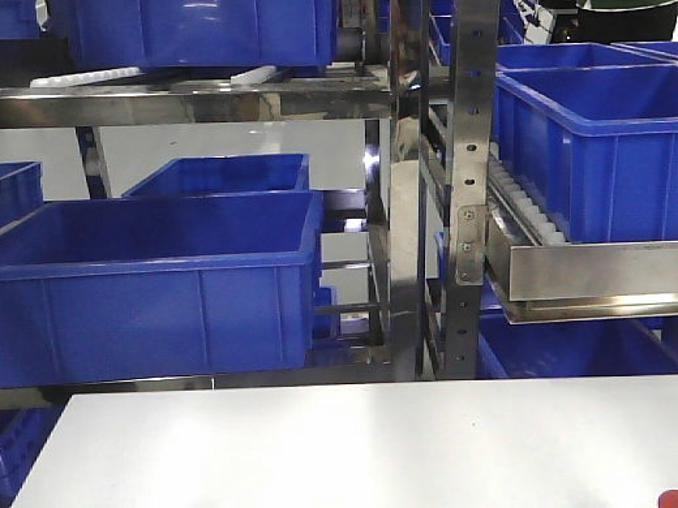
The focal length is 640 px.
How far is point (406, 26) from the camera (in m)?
0.73
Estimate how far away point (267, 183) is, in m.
1.58
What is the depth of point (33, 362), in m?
0.86
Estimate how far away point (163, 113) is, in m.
0.75
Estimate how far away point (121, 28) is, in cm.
110.8
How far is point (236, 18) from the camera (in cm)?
111.4
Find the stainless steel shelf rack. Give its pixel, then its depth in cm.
(451, 267), 90.2 cm
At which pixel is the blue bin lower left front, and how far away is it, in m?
(89, 288), 0.841 m
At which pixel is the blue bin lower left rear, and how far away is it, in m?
(244, 173), 1.584 m
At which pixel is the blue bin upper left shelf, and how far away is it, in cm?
(111, 14), 110.2 cm
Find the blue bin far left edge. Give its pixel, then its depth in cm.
(16, 188), 135.8 cm
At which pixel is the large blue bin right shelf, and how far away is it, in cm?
(606, 153), 73.8 cm
